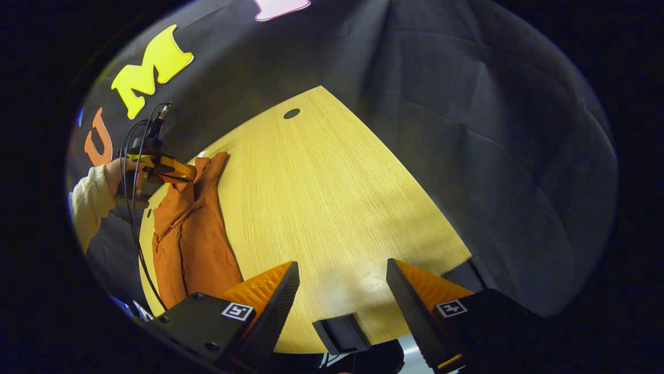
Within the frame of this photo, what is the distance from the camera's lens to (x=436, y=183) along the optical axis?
0.754m

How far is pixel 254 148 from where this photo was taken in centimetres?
48.5

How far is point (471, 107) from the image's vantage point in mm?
384

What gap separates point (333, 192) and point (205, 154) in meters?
0.622

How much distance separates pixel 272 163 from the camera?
414mm

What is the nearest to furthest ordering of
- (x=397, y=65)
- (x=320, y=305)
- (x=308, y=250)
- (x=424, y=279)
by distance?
(x=424, y=279)
(x=320, y=305)
(x=308, y=250)
(x=397, y=65)

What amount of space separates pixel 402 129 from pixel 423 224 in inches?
26.51

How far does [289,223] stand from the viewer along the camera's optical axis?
0.299 m

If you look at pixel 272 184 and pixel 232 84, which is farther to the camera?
pixel 232 84

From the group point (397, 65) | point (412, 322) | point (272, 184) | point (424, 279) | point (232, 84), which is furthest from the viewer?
point (397, 65)

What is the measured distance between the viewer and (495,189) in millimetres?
443

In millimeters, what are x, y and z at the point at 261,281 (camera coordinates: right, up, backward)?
(-49, -73, -105)

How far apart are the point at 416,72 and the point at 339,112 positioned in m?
0.355

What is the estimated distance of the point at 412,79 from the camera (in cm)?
51.8

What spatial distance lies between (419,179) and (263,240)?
81.4 cm

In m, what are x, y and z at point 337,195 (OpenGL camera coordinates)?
(0.008, -0.017, -0.302)

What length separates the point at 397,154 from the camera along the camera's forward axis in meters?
0.912

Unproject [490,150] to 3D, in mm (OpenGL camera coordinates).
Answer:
(481, 127, -404)

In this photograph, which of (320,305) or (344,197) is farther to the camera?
(344,197)

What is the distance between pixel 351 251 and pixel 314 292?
8.6cm

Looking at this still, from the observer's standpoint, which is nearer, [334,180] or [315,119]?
[334,180]

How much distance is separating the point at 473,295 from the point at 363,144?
0.332m

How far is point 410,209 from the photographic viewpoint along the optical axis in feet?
0.807
